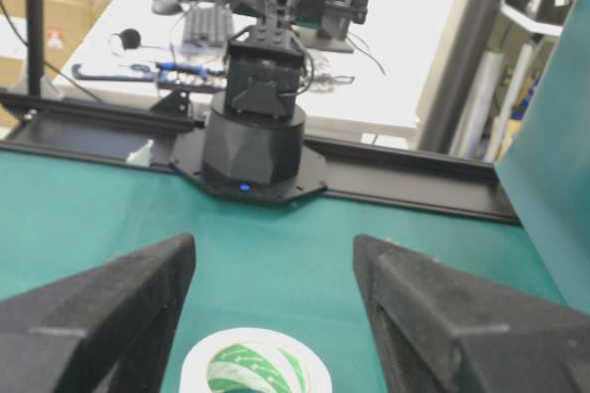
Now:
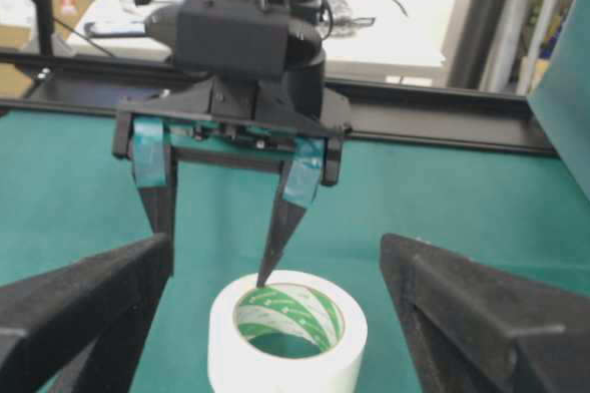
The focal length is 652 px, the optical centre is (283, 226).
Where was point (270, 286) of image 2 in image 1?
[242, 343]
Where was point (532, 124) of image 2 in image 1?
[498, 191]
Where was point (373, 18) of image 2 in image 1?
[352, 77]
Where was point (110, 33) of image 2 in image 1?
[97, 76]
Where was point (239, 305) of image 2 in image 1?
[211, 361]
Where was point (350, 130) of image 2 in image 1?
[325, 189]
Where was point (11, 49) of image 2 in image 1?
out of view
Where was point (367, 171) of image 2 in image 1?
[339, 230]
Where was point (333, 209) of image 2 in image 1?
[305, 266]
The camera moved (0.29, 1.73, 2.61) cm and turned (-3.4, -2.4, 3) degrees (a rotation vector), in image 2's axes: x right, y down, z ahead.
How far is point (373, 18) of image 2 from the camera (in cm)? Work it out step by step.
Same point in image 1: (352, 77)
Lens distortion: small
Without the rotation = (352, 77) rotated by (3.4, 2.4, -3) degrees = (372, 31)
Shift in y = 31 - 18 = 13 px
Pixels from centre = 31 - 226 = -195 px
Depth = (focal length · move down - pixels from centre · move ahead) / shift = (652 · 1.73 - (-195) · 2.61) / 13 = (1127.96 - (-508.95)) / 13 = 1636.91 / 13 = 125.9 cm
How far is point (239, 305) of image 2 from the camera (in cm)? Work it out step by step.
Same point in image 1: (211, 361)
Lens distortion: small
Without the rotation = (211, 361) rotated by (3.4, 2.4, -3) degrees = (245, 324)
Shift in y = 324 - 305 = 19 px
Pixels from centre = 324 - 226 = 98 px
Depth = (focal length · move down - pixels from centre · move ahead) / shift = (652 · 1.73 - 98 · 2.61) / 19 = (1127.96 - 255.78) / 19 = 872.18 / 19 = 45.9 cm
